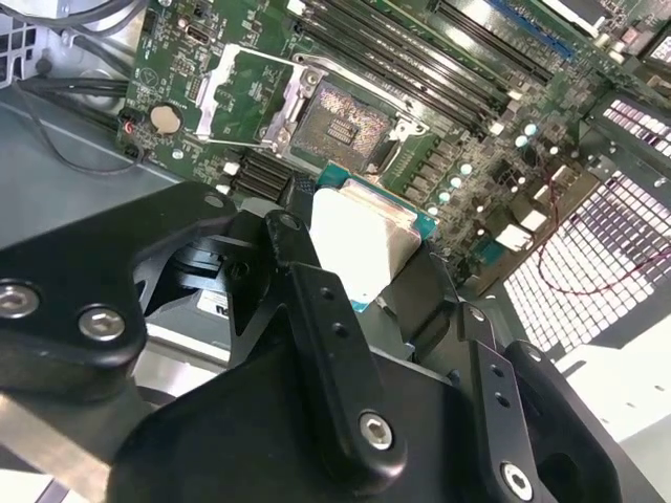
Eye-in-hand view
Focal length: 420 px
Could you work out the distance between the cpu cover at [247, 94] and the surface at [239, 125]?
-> 2.3 cm
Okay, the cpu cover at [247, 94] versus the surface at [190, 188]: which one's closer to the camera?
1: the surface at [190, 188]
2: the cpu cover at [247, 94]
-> 1
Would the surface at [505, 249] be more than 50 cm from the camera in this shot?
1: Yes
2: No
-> 2
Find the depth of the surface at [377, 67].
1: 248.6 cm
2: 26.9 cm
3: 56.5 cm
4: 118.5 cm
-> 2
